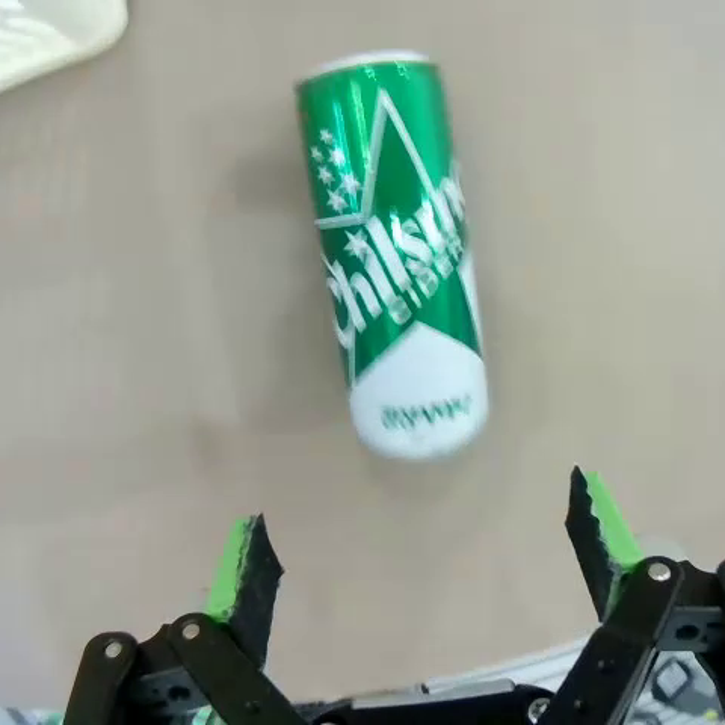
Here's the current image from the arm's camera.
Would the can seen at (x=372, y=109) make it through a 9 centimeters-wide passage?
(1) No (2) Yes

2

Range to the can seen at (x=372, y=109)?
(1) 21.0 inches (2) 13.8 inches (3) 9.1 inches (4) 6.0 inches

4

